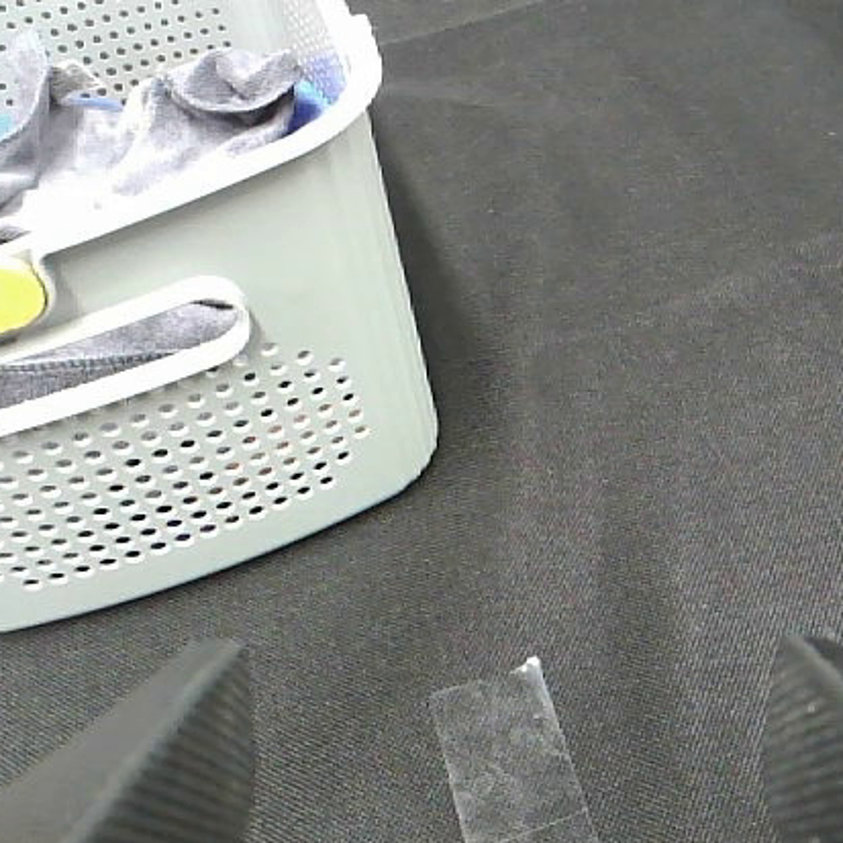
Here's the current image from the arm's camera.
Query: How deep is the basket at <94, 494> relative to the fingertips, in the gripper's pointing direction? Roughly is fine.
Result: Around 25 centimetres
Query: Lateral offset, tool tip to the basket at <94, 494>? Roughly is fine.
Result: Left by 15 centimetres
